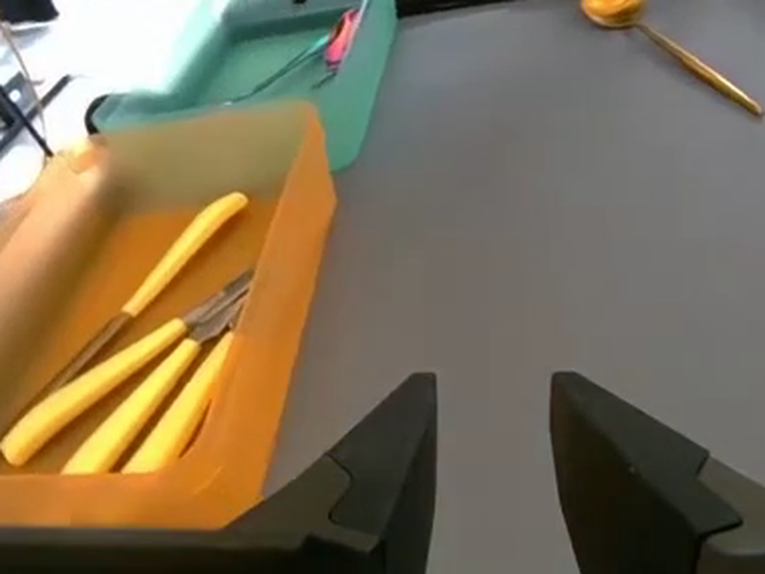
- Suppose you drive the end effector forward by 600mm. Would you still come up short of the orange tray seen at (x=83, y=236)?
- no
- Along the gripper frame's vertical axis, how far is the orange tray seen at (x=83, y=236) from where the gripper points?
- down by 6.4cm
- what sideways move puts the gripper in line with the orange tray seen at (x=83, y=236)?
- left by 24.6cm
